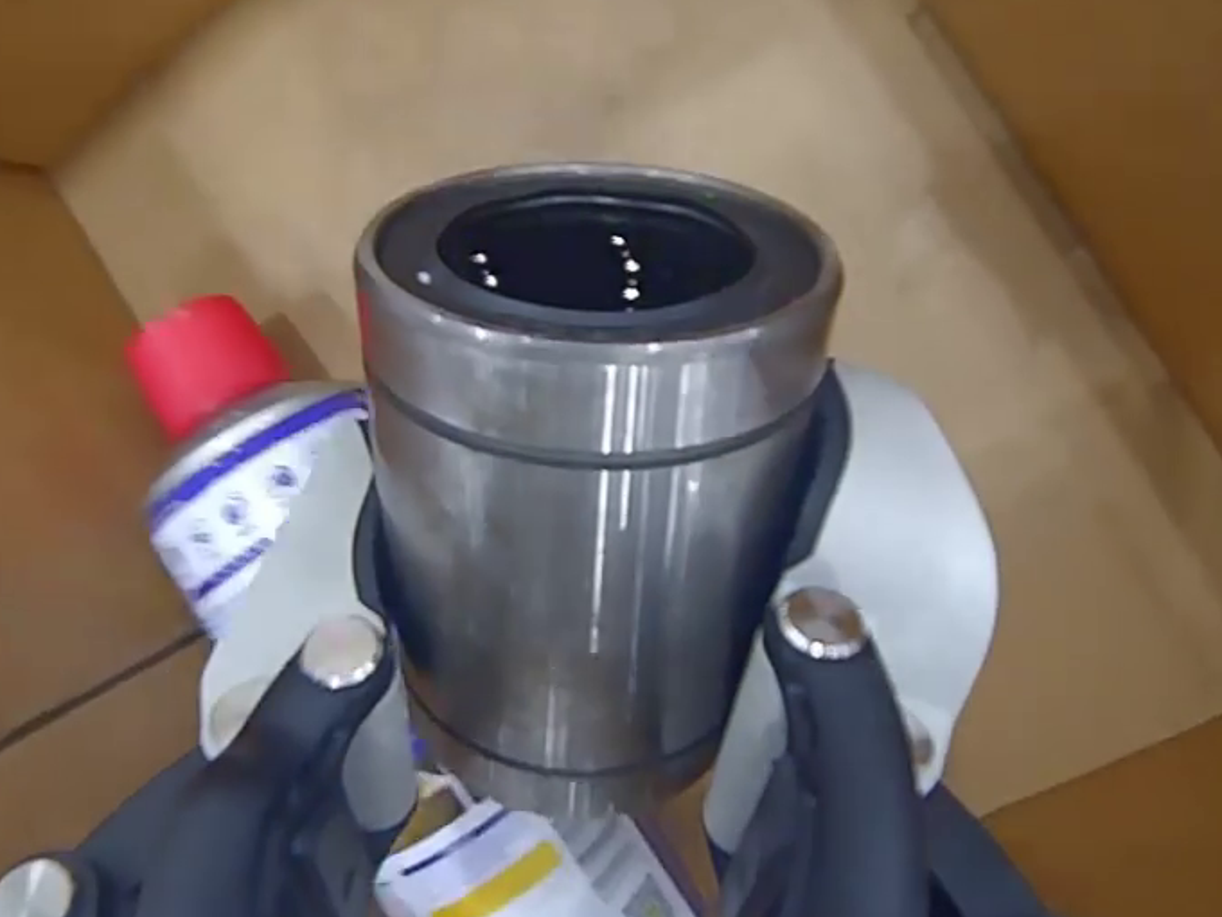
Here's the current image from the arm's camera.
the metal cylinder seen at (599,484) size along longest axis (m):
0.080
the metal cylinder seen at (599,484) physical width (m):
0.051
